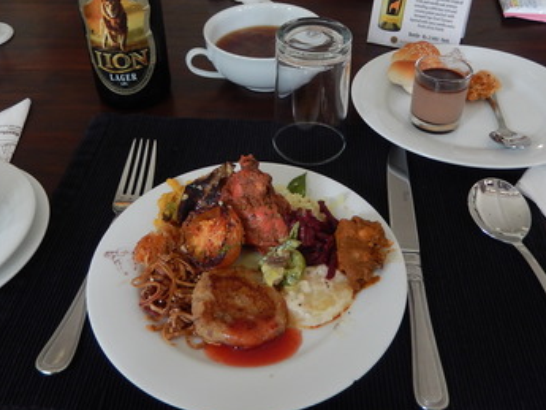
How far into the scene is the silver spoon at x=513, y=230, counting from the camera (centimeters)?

62.6

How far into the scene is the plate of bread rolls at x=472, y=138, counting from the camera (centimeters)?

71.6

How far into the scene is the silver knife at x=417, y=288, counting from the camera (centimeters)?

57.9

